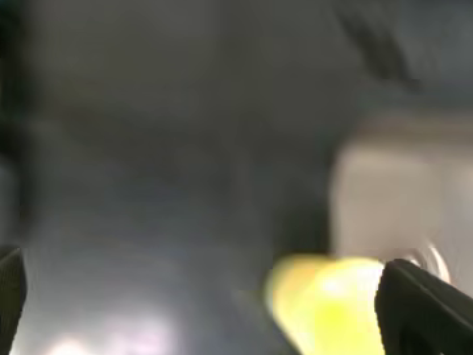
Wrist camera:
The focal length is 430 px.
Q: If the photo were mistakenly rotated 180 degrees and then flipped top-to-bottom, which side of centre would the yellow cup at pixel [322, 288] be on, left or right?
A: Left
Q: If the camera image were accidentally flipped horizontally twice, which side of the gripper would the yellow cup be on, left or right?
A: Right
